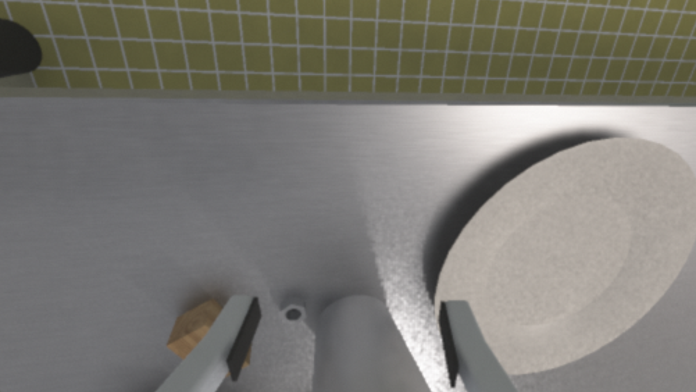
Calculate the distance from the plate seen at (574, 250) to the cup seen at (371, 387). Use meters. Round it. Answer: roughly 0.19 m
Figure out whether the surface at (293, 72) or the plate seen at (574, 250) is nearer the camera. Answer: I'd say the plate seen at (574, 250).
What's nearer the camera in this picture, the cup seen at (371, 387) or the surface at (495, 174)? Answer: The cup seen at (371, 387), I think.
distance from the surface at (93, 142) to the surface at (559, 259)? Use meters. Round it. Answer: Close to 0.30 m.
Checking: how far is the surface at (47, 67) from my camera right now? Use meters. Round it. Answer: The surface at (47, 67) sits about 0.69 m away.
